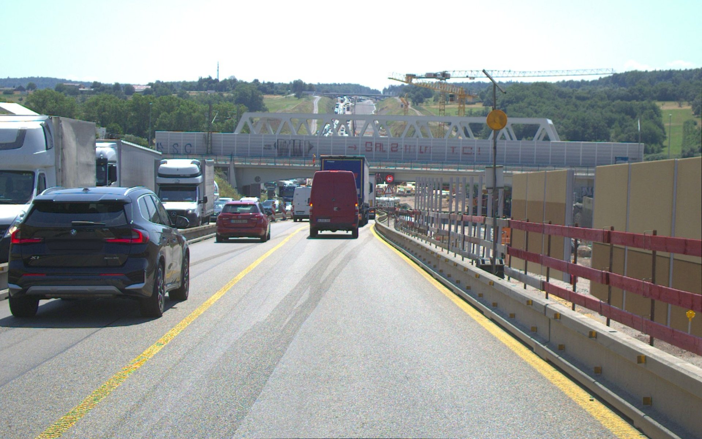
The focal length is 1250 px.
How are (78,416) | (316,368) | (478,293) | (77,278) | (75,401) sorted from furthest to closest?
(478,293) > (77,278) > (316,368) > (75,401) > (78,416)

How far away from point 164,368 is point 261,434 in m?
3.11

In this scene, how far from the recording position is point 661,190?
3399cm

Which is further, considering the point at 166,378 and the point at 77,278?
the point at 77,278

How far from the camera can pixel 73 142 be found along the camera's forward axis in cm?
2768

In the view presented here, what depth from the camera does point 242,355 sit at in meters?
11.9

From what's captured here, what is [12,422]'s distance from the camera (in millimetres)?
8265

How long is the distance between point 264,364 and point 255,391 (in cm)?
153

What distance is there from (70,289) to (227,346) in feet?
7.86

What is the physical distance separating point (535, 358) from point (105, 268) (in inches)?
200

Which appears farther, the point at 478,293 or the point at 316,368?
the point at 478,293

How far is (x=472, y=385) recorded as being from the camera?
10318 mm

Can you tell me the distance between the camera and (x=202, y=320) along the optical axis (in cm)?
1523

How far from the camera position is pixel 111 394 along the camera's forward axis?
376 inches

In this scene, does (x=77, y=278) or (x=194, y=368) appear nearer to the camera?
(x=194, y=368)

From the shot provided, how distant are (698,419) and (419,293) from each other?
12.9 meters

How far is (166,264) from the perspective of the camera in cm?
1530

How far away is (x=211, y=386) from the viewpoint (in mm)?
9982

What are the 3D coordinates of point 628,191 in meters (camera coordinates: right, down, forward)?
(8.50, -0.72, 38.08)

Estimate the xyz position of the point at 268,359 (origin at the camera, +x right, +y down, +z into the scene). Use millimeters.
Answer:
(-752, 1350, 11766)

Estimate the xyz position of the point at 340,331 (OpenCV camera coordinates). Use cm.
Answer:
(-9, 131, 1419)

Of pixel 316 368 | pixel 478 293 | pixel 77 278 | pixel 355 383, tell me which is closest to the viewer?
pixel 355 383

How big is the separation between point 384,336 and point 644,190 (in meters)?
23.7
